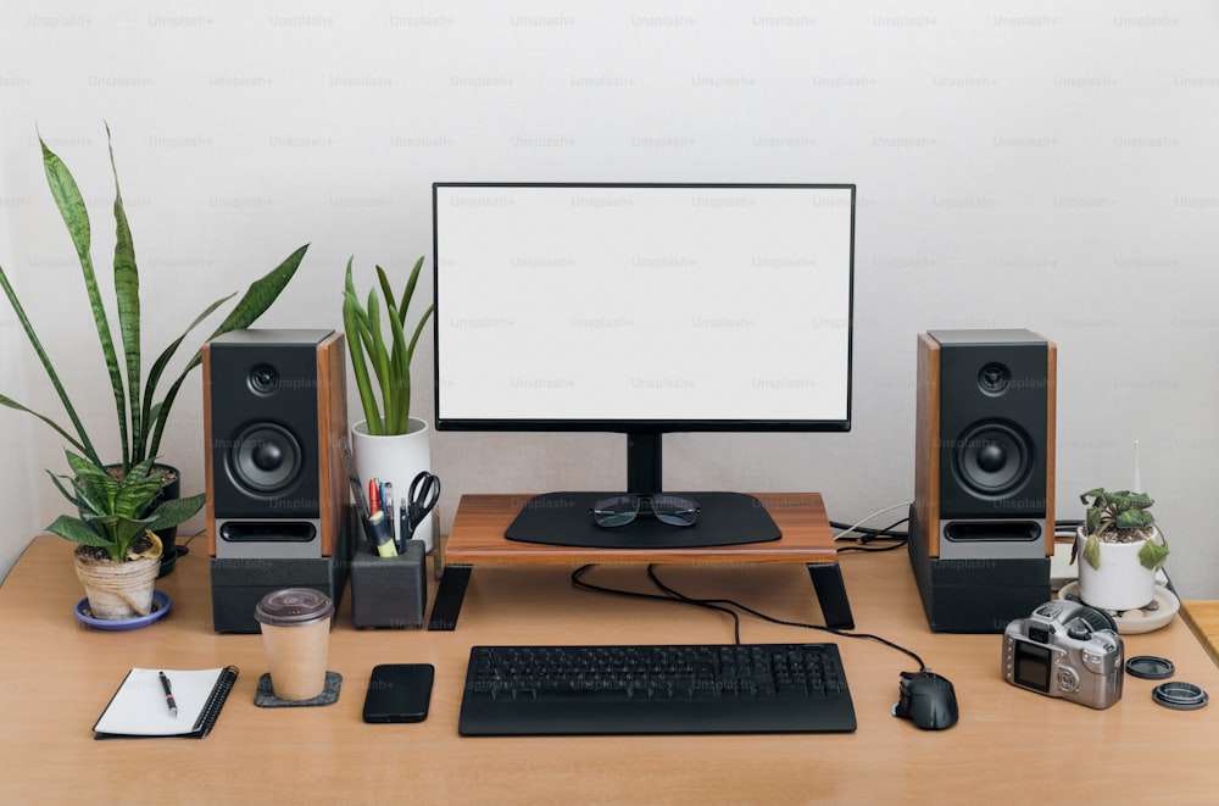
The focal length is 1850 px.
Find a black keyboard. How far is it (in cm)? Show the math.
Pixel: (658, 691)
Opposite edges: (465, 691), (849, 691)
Span in the image = 849 - 465 = 384 px
True span ~ 43.1 cm
Depth = focal length * true span / span in the image = 1850 * 43.1 / 384 = 207.6 cm
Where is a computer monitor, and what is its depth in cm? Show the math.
Pixel: (645, 328)
Opposite edges: (437, 324), (850, 328)
Span in the image = sqrt((850 - 437)**2 + (328 - 324)**2) = 413 px
True span ~ 51.8 cm
Depth = focal length * true span / span in the image = 1850 * 51.8 / 413 = 232.0 cm
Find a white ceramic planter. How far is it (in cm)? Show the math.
Pixel: (395, 465)
Opposite edges: (366, 421), (430, 550)
Span in the image = sqrt((430 - 366)**2 + (550 - 421)**2) = 144 px
True span ~ 18.6 cm
Depth = focal length * true span / span in the image = 1850 * 18.6 / 144 = 239.0 cm
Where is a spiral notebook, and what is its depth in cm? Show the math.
Pixel: (154, 704)
Opposite edges: (93, 726), (235, 682)
Span in the image = sqrt((235 - 93)**2 + (726 - 682)**2) = 149 px
True span ~ 16.7 cm
Depth = focal length * true span / span in the image = 1850 * 16.7 / 149 = 207.3 cm
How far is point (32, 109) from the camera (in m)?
2.516
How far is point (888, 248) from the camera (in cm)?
256.1
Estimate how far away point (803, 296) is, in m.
2.320
